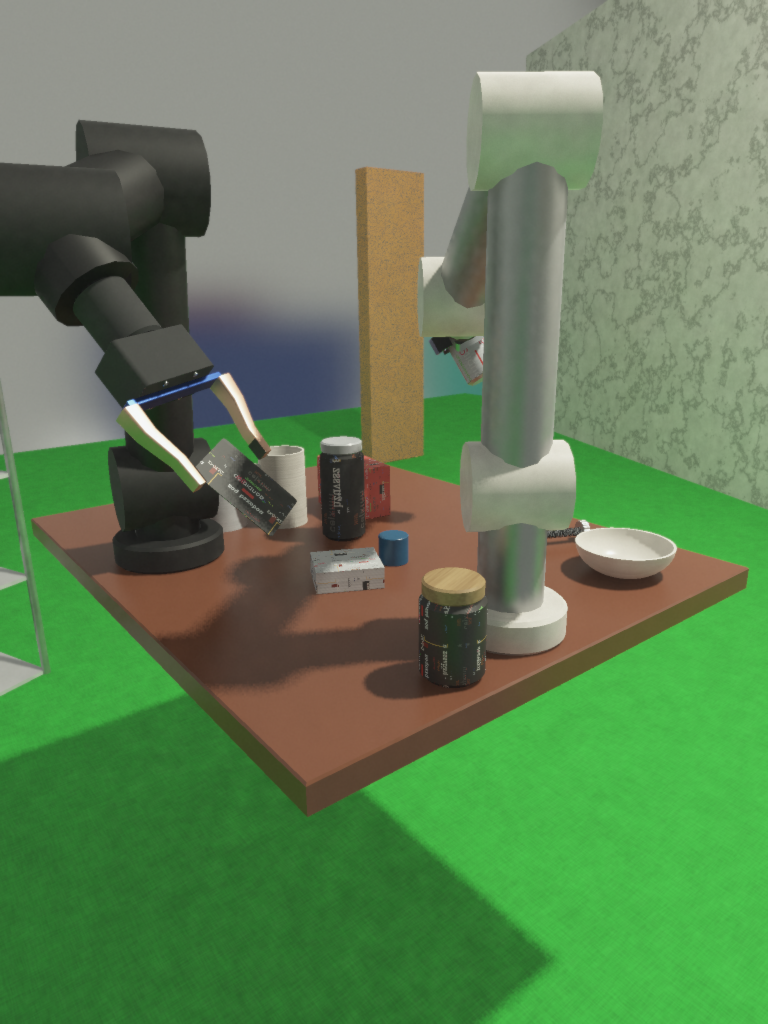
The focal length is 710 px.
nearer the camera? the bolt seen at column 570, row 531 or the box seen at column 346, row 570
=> box
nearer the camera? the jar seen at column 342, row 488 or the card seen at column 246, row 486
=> card
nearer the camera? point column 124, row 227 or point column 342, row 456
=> point column 124, row 227
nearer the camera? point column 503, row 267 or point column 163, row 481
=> point column 503, row 267
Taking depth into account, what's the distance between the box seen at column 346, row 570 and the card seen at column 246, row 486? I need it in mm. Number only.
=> 237
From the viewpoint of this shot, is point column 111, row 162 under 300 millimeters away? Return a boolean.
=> False
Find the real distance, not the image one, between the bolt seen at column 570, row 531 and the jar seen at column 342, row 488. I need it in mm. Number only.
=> 317
